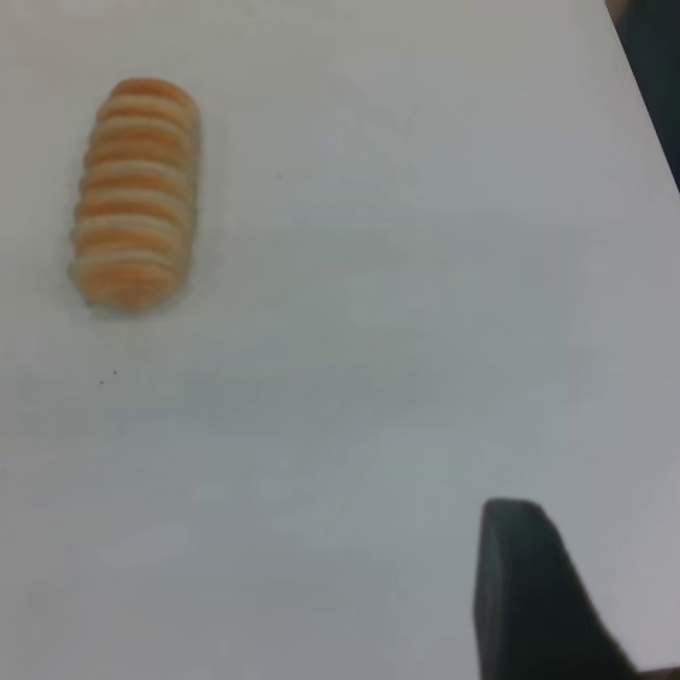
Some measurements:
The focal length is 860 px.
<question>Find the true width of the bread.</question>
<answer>I'd say 65 mm.</answer>
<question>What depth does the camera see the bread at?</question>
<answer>I'd estimate 463 mm.</answer>
